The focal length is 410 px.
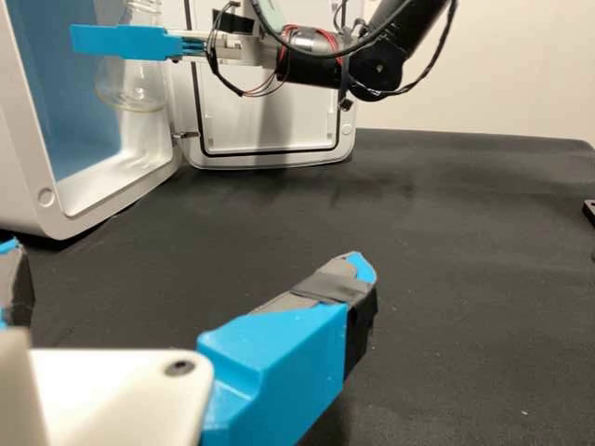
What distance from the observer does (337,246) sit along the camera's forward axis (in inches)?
16.89

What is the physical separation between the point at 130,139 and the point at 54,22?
16.8cm

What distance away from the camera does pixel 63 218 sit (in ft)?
1.378

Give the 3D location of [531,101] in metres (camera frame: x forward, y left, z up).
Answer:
(0.743, -0.416, 0.216)

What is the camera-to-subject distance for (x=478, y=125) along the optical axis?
77.7 centimetres

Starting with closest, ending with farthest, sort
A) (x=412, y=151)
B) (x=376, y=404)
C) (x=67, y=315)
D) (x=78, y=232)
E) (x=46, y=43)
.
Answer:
(x=376, y=404), (x=67, y=315), (x=78, y=232), (x=46, y=43), (x=412, y=151)

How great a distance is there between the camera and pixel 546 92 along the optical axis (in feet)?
2.405

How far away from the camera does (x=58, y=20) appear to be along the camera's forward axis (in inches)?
21.53

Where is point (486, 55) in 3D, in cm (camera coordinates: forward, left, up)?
(72.2, -32.7, 29.0)

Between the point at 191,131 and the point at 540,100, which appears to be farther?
the point at 540,100

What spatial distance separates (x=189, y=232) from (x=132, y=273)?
0.087 meters

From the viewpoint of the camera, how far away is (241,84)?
1.931ft

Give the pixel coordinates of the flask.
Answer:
[131,78]

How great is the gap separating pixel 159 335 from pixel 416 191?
0.377 metres

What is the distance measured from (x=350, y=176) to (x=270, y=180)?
0.393 feet

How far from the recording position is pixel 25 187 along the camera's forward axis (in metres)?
0.379

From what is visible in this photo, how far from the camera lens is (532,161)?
65.9cm

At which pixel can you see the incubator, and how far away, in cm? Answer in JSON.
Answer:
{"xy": [56, 199], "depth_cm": 40.9}

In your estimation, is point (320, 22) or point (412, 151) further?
point (412, 151)
